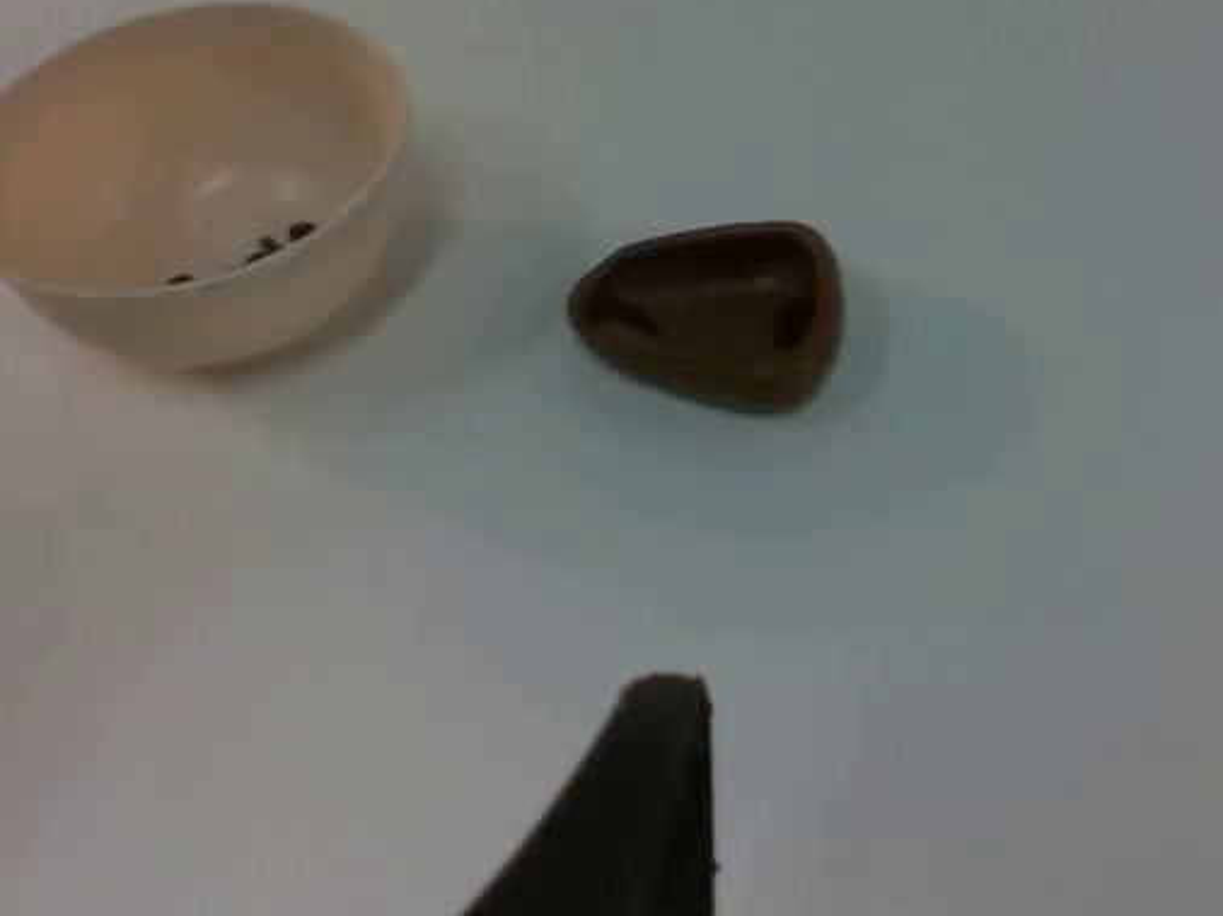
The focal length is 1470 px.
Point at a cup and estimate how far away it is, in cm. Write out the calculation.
Position in the image: (726, 370)
Opposite edges: (569, 319), (842, 319)
Size in the image = 842 − 569 = 273 px
Real size ≈ 9.4 cm
Distance = focal length × real size / size in the image = 1470 × 9.4 / 273 = 50.6 cm
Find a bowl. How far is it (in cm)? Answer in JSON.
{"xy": [148, 153], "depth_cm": 54.6}
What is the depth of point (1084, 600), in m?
0.45
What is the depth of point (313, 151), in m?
0.56
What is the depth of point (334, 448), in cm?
49.0
